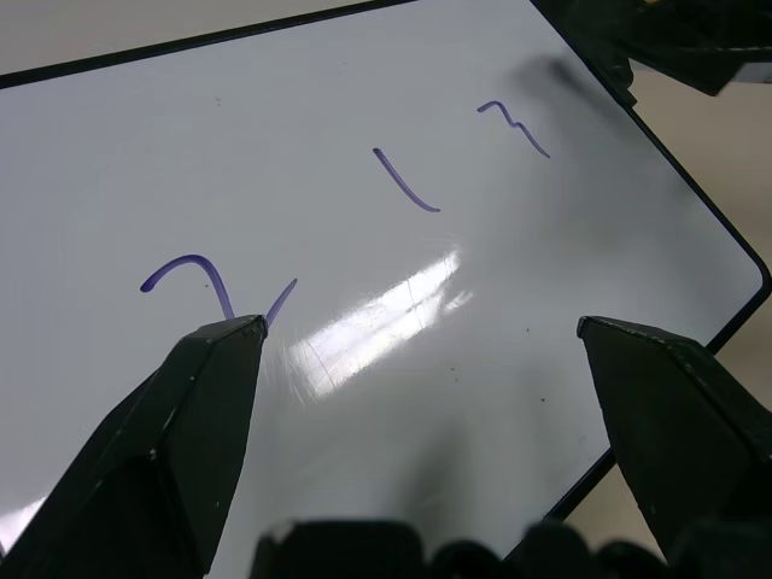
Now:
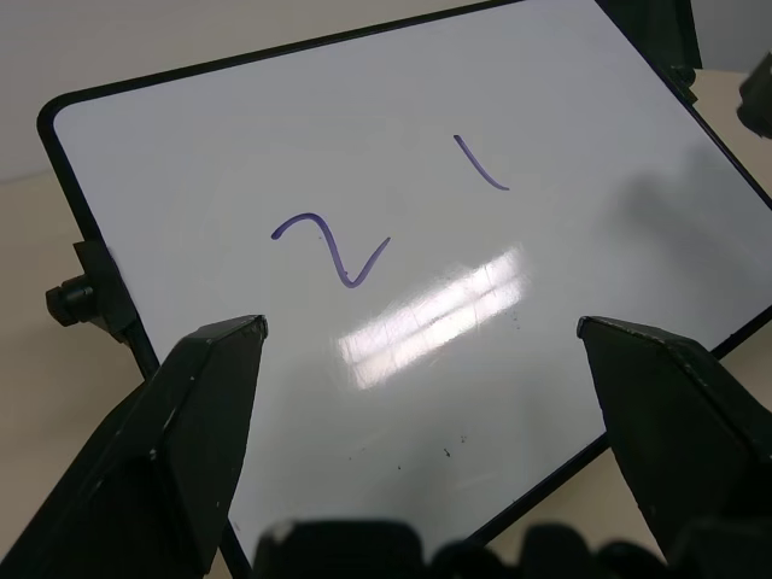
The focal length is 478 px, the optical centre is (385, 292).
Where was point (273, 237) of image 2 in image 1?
[143, 289]
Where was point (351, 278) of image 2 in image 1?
hidden
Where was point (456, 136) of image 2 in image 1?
[376, 150]
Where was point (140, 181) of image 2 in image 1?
out of view
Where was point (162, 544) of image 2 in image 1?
on the gripper
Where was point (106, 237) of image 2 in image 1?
out of view
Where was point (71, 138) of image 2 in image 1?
out of view
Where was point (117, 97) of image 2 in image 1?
out of view
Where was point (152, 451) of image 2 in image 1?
on the gripper
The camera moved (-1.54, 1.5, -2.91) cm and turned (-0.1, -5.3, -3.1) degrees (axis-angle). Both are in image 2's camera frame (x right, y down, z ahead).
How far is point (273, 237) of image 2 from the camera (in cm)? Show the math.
In image 1: (143, 289)
Lens distortion: small
Corrected for the turn = (143, 289) rotated by (0.1, 5.3, 3.1) degrees = (197, 277)
Shift in x = 197 - 273 = -76 px
Pixels from centre = 197 - 385 = -188 px
Depth = (focal length * move right - pixels from centre * move ahead) / shift = (478 * (-1.54) - (-188) * (-2.91)) / (-76) = (-736.12 - 547.08) / (-76) = -1283.2 / (-76) = 16.9 cm
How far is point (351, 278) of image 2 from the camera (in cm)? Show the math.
In image 1: hidden, so can't triangulate
Estimated depth ≈ 16.8 cm
